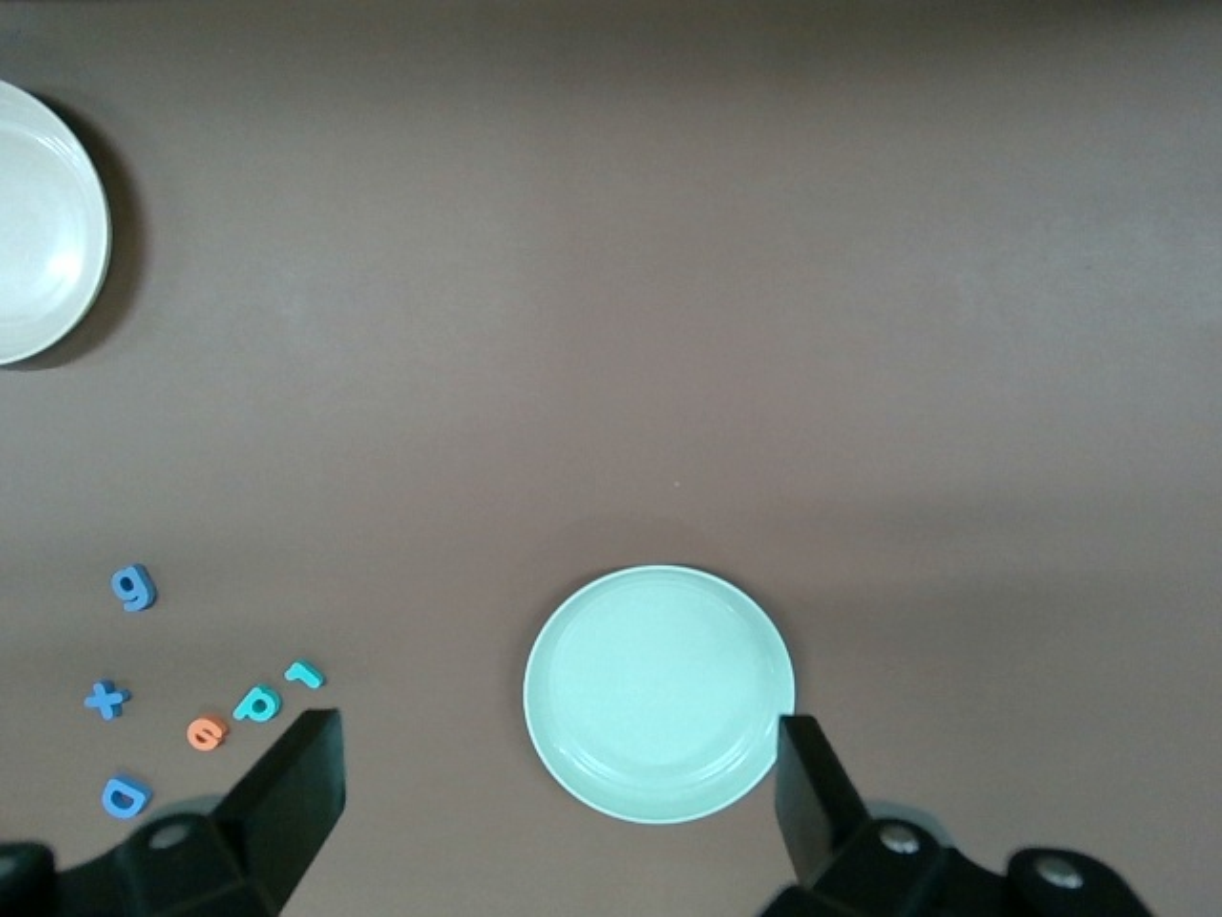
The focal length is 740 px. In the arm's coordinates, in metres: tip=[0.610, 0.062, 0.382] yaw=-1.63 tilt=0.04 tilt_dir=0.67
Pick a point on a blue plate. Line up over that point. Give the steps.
Blue plate: pixel (659, 673)
Where the gripper would land: (611, 499)
Gap right in the image ≈ 0.035 m
Gap up in the image ≈ -0.133 m
Image right, in the arm's axes = (cos(yaw), sin(yaw)) = (cos(-1.63), sin(-1.63)) = (-0.059, -0.998)
Image up, in the arm's axes = (-sin(yaw), cos(yaw)) = (0.998, -0.059)
Move = gap right × image right + gap up × image up = 0.035 × (-0.059, -0.998) + (-0.133) × (0.998, -0.059) = (-0.135, -0.027) m
Target = tip + move = (0.610, 0.062) + (-0.135, -0.027) = (0.475, 0.035) m
Distance to move = √((-0.135)² + (-0.027)²) = 0.138 m
Lined up to begin with (within 0.02 m)? 0.138 ≥ 0.02, so no
